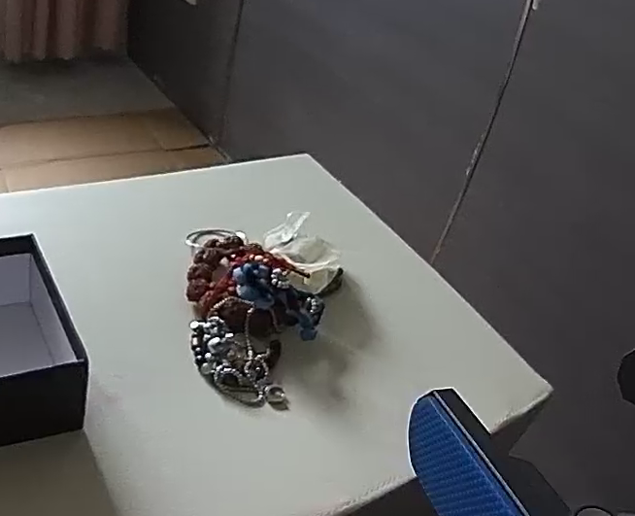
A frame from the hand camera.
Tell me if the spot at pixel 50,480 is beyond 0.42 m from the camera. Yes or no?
No.
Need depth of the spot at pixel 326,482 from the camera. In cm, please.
32.7 cm.
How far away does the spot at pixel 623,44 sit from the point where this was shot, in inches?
25.5 in.
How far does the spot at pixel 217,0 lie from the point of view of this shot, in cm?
137.3 cm.
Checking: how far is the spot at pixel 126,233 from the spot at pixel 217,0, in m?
1.105 m.
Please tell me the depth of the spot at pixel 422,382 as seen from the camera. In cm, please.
41.3 cm.
